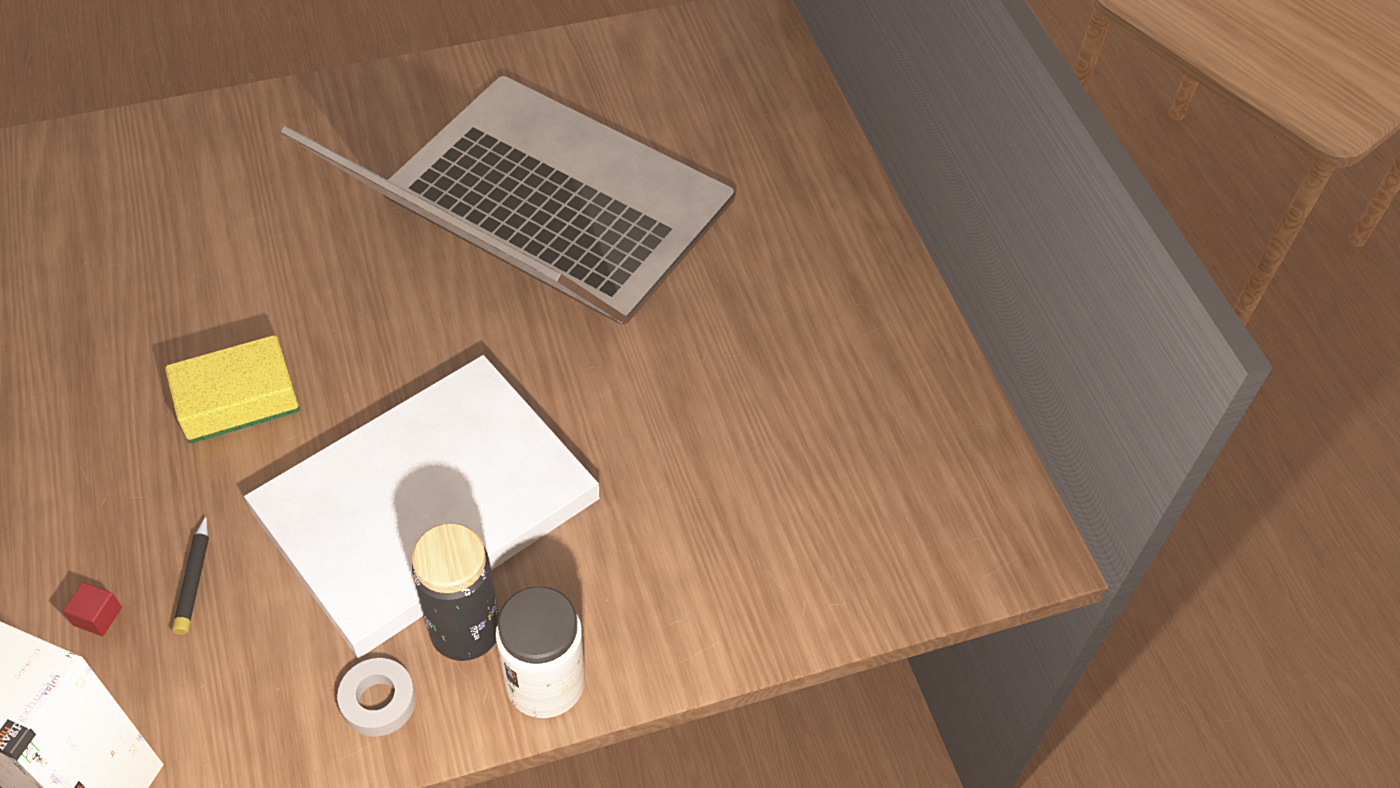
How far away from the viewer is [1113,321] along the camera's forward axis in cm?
115.2

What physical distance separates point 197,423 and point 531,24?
148.1 centimetres

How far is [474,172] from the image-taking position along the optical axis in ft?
4.984

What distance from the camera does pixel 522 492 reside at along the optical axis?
4.179 feet

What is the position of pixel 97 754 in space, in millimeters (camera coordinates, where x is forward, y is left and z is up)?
(1043, 444, -266)

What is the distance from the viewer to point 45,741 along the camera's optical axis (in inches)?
38.25

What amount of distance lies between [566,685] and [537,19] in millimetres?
1743

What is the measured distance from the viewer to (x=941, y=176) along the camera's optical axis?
1.416 m

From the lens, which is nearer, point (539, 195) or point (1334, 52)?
point (539, 195)

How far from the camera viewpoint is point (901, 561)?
4.199 ft

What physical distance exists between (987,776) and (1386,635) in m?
0.657

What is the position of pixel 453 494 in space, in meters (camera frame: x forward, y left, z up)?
(1.270, 0.221, -0.090)

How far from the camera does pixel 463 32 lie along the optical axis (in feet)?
8.460

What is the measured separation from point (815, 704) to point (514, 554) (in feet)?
2.352

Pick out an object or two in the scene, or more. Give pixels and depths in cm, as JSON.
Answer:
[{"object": "sponge", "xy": [231, 389], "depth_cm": 131.3}]

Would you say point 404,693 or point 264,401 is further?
point 264,401

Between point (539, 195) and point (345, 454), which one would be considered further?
point (539, 195)

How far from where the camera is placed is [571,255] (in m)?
1.457
